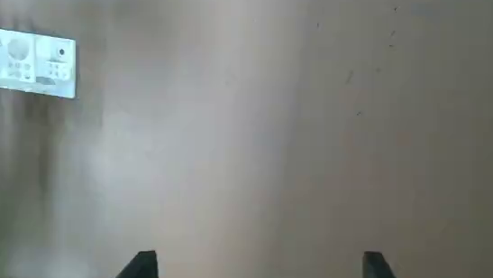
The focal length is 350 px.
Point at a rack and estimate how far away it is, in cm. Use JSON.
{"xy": [33, 65], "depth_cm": 59.1}
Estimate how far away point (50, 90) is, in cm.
60.2
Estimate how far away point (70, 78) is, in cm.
59.6
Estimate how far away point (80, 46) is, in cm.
59.0
